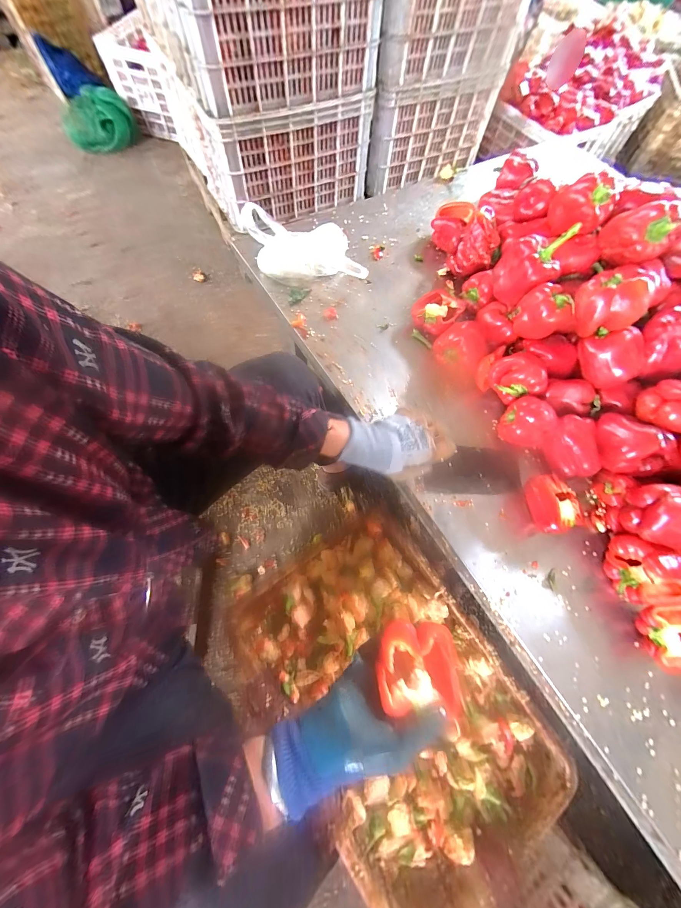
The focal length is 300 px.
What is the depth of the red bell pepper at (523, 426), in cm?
51.9
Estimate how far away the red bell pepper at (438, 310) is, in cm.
62.0
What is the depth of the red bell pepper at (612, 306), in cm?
47.4
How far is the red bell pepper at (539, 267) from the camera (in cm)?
53.3
